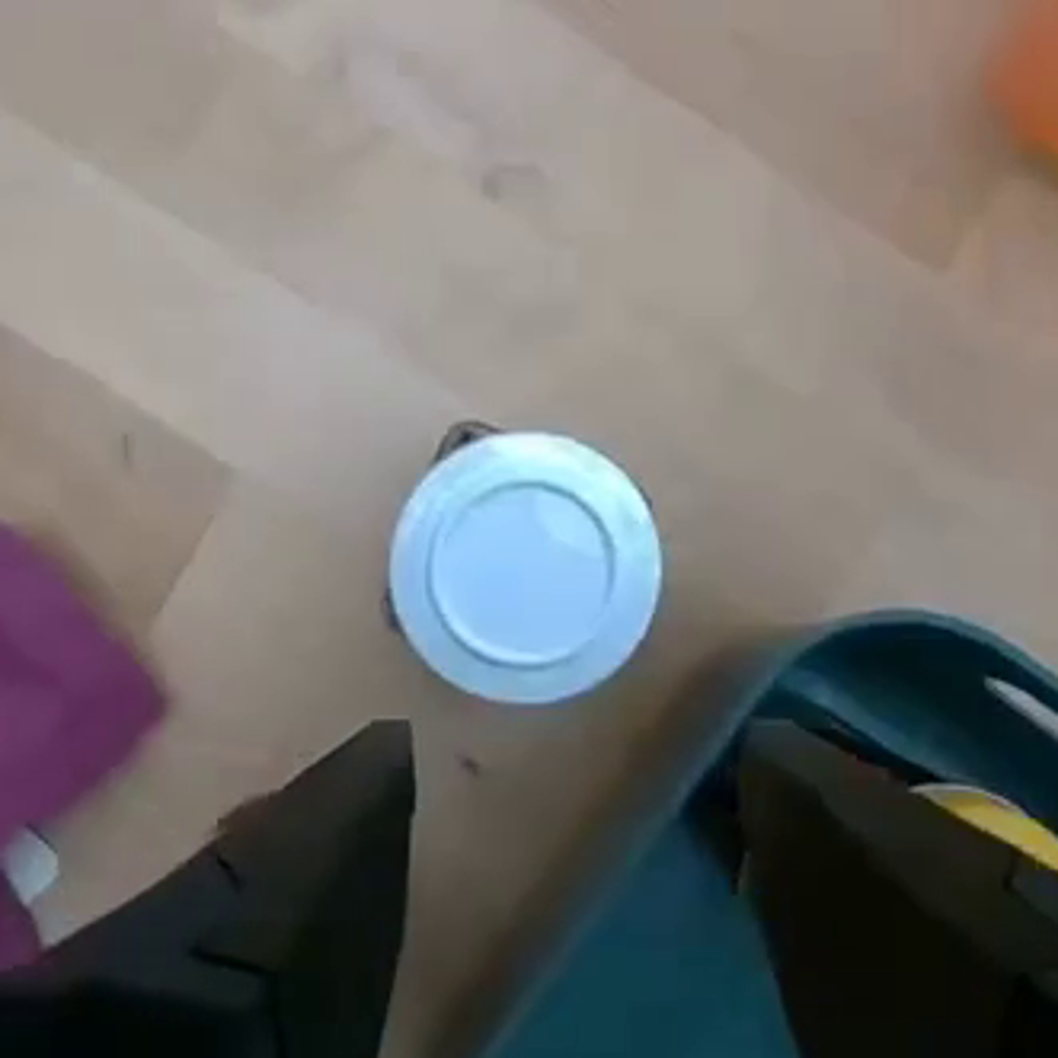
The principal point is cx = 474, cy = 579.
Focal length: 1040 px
Prompt: Please provide the camera-relative position of the white-lidded spice jar as an (x, y, z) triple in meters, using the convention x right, y down, z forward.
Response: 0.007, -0.002, 0.168

